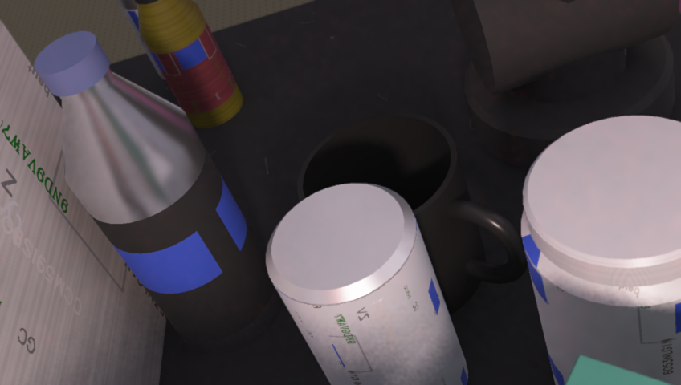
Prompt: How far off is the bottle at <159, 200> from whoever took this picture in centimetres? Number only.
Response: 40

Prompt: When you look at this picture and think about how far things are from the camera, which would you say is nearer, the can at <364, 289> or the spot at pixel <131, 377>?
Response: can at <364, 289>

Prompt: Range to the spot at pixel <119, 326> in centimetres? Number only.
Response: 46

